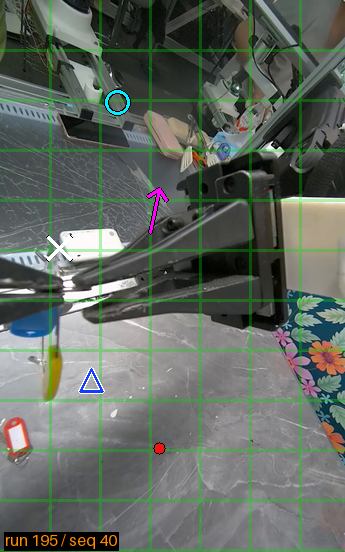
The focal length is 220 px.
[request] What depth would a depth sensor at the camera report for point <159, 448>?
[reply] Approximately 371mm.
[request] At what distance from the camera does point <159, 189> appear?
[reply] Approximately 659mm.
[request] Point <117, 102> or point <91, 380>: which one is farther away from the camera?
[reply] Point <117, 102>.
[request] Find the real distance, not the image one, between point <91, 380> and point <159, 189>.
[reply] Approximately 527mm.
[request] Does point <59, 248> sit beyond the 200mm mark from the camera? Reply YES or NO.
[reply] YES.
